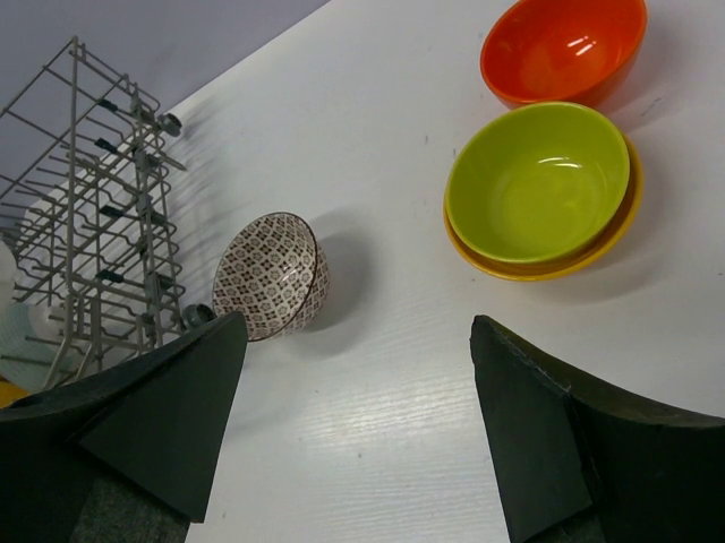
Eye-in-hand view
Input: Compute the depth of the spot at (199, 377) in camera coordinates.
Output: 11.1 cm
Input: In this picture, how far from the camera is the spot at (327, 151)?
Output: 48.4 cm
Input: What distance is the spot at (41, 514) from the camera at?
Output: 6.3 cm
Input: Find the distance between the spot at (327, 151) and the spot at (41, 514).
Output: 45.2 cm
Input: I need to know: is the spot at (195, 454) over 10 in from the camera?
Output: No
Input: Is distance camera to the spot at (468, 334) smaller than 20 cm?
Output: No
